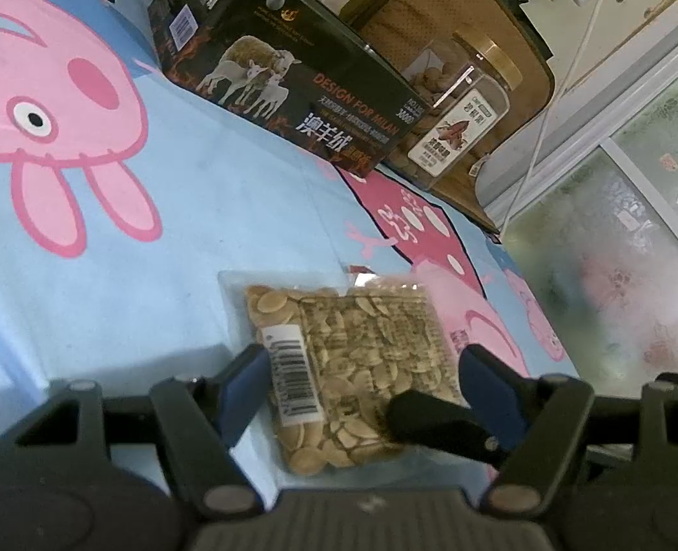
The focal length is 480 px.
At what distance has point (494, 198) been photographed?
2.581ft

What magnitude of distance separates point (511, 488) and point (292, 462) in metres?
0.10

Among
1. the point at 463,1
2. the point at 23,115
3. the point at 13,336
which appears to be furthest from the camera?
the point at 463,1

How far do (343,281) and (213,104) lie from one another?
0.13 meters

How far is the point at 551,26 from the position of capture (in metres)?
0.59

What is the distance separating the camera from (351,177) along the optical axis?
0.37 metres

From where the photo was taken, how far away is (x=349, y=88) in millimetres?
308

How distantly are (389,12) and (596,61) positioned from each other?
0.43 m

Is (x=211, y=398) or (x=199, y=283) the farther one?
(x=199, y=283)

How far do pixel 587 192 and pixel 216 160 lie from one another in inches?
25.69

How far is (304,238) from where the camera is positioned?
0.825 ft

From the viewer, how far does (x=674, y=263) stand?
1.890ft

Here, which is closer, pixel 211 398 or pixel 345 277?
pixel 211 398

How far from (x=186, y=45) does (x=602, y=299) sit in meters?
0.65

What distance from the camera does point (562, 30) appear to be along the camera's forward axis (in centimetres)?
59.5

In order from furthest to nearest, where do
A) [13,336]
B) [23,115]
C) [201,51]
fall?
[201,51] > [23,115] > [13,336]

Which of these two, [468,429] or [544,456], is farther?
[468,429]

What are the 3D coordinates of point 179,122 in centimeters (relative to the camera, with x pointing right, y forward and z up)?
(-8.2, 22.7, 7.6)

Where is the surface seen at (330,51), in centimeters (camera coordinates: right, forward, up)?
(-0.7, 27.7, 13.8)

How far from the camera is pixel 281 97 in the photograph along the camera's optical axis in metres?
0.29

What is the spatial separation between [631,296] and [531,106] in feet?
1.11

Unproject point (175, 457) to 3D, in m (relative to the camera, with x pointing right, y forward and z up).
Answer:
(-0.027, 0.071, -0.030)

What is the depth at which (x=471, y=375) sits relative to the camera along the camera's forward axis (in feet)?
0.44
